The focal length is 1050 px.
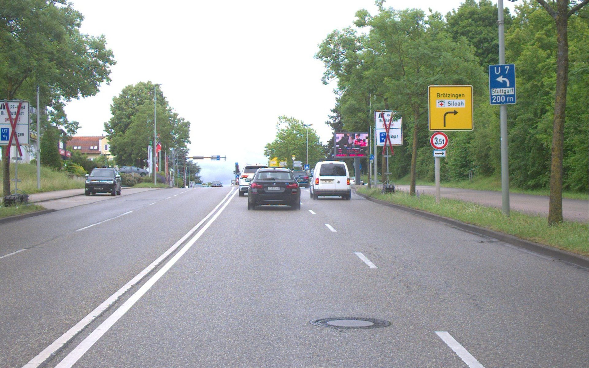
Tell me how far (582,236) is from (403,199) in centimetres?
2189

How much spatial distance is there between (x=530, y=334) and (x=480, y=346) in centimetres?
116

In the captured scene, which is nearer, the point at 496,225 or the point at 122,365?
the point at 122,365

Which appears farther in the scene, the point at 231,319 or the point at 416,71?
the point at 416,71

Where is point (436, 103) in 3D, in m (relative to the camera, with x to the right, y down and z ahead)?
(4.78, -2.53, 34.83)

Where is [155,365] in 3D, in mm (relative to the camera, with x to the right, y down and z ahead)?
(-1054, 1409, 8059)

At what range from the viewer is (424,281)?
45.9 feet

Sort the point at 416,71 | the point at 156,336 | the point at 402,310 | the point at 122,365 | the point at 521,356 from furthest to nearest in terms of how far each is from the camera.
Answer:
the point at 416,71 → the point at 402,310 → the point at 156,336 → the point at 521,356 → the point at 122,365

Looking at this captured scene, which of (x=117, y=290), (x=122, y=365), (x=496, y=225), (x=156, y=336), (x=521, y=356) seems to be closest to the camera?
(x=122, y=365)

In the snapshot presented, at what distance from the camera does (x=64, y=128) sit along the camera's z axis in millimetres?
79769

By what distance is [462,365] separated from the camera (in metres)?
8.14

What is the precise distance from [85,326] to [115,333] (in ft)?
1.78

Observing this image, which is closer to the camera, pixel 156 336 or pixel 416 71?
pixel 156 336

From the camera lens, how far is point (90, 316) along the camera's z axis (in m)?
10.5

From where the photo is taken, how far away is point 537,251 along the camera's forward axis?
1914 centimetres

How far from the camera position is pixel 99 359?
27.0ft

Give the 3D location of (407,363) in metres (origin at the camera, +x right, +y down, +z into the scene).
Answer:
(0.91, 1.44, 8.31)

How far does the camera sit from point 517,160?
52746 millimetres

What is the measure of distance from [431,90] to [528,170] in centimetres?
1354

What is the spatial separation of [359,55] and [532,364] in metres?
41.8

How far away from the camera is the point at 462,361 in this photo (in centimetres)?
830

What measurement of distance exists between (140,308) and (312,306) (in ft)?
6.03

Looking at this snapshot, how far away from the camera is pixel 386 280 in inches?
561
